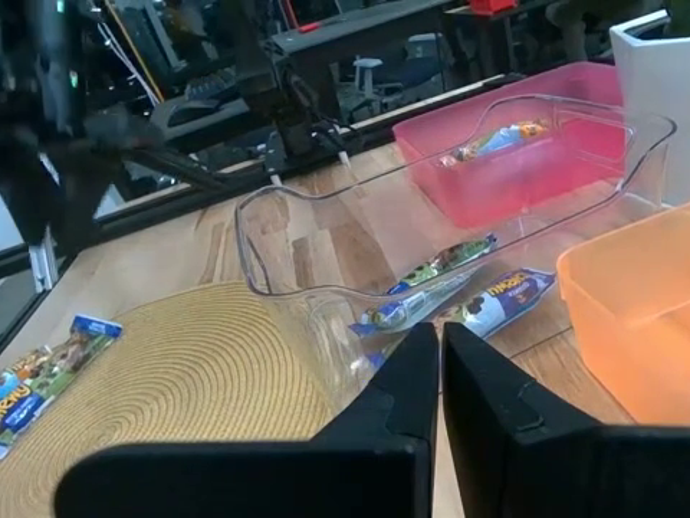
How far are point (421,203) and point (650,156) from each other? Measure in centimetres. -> About 23.9 centimetres.
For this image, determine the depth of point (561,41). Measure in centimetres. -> About 294.3 centimetres.
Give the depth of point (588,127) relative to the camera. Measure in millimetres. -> About 416 millimetres.
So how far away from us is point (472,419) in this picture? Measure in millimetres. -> About 72 millimetres.
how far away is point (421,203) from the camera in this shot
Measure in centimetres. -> About 51.6 centimetres.
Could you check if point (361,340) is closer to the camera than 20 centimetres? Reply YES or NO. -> NO.
